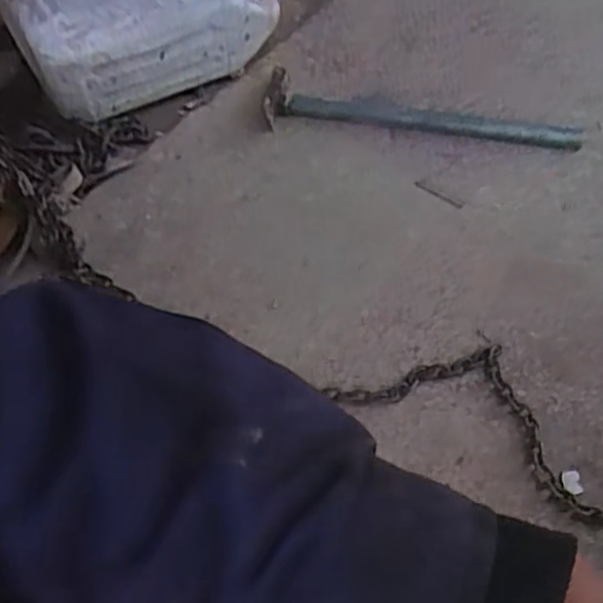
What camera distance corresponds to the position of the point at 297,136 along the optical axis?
3.669 ft

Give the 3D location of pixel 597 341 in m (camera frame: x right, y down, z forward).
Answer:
(0.373, 0.048, 0.830)

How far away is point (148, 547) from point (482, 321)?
72.0 centimetres

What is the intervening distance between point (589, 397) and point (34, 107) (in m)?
0.885

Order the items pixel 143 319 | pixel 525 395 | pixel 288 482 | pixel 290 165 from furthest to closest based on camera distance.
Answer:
1. pixel 290 165
2. pixel 525 395
3. pixel 143 319
4. pixel 288 482

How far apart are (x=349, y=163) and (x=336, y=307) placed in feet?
0.805

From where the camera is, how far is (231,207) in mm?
1025

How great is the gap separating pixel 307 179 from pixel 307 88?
0.195 meters

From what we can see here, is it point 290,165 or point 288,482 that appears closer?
point 288,482

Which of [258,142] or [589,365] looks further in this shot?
[258,142]

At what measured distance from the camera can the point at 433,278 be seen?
916mm

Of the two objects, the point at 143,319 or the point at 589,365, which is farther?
the point at 589,365

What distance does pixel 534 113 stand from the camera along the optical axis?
1.074 metres

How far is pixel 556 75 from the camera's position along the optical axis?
107.6 cm

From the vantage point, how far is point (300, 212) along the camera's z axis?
1010mm

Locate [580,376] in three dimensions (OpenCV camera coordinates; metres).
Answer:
(0.346, 0.089, 0.808)

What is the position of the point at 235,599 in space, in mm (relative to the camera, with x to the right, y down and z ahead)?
(-22, 96, 208)

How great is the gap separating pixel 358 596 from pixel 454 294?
0.725 metres

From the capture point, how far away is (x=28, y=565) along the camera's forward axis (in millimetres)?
218

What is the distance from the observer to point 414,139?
1.054 m

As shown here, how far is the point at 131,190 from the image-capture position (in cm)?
104.8

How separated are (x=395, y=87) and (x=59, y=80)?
464 millimetres

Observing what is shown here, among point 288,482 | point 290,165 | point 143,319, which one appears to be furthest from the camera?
point 290,165
